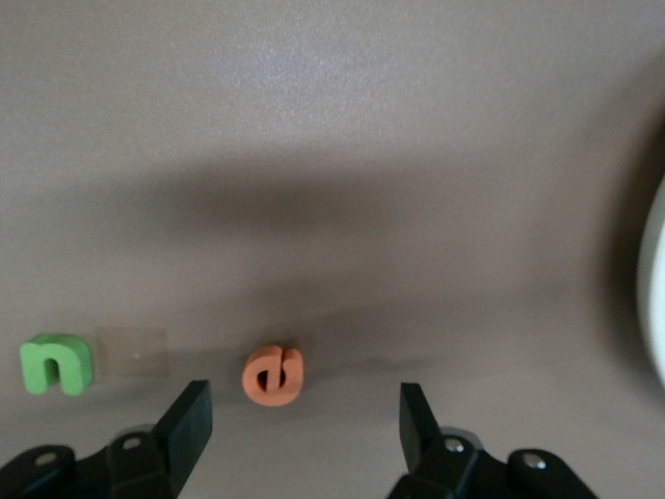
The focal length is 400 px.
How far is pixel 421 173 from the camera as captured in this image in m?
0.158

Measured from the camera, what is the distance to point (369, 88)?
0.490 feet

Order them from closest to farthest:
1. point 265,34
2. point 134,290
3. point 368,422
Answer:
point 265,34
point 134,290
point 368,422

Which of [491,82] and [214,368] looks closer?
[491,82]

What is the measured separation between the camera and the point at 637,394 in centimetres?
18.7

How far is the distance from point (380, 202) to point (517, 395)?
11.2 centimetres

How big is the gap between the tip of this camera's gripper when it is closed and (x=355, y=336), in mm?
32

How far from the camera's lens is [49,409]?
177 millimetres

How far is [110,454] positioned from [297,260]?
0.089 metres

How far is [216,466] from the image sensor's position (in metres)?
0.188

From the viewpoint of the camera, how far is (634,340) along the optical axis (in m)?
0.179

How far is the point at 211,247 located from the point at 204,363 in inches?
2.06

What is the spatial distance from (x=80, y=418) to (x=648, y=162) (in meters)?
0.265

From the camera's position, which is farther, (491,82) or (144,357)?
(144,357)

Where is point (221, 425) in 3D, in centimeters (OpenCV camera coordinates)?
(-5.2, 8.0, 18.3)

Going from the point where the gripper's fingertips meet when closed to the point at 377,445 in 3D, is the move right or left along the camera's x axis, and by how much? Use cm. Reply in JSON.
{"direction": "right", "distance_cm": 3.1}

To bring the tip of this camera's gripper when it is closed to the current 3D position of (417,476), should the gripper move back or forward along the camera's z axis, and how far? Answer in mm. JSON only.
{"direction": "back", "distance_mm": 72}

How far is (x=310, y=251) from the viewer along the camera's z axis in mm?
164

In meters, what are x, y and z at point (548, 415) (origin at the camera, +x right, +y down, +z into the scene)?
(0.101, 0.078, 0.189)

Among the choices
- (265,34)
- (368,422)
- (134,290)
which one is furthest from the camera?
(368,422)

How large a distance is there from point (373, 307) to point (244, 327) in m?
0.056

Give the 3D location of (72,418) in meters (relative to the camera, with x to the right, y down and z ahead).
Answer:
(-0.118, 0.075, 0.178)

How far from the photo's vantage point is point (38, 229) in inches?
6.16

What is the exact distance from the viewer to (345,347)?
17.6 cm

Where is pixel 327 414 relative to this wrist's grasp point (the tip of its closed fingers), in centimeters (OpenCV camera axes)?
(0.7, 1.5, 2.0)

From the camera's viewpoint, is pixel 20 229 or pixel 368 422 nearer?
pixel 20 229
